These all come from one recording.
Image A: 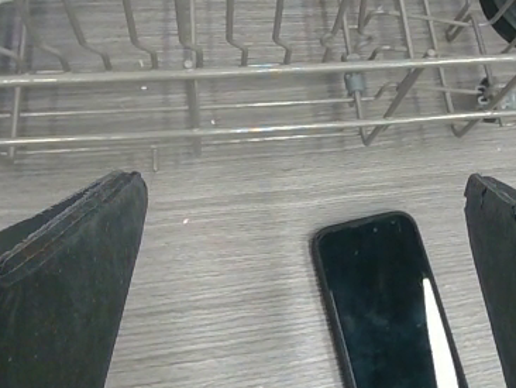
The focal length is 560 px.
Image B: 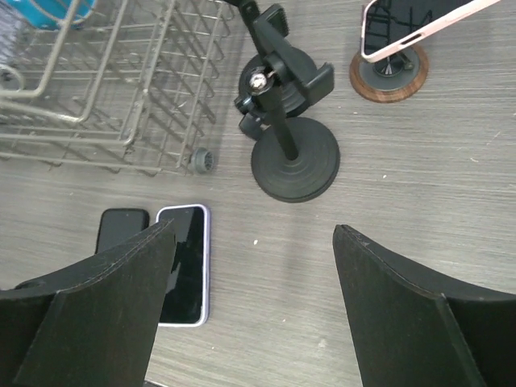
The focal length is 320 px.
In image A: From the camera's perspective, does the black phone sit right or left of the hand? right
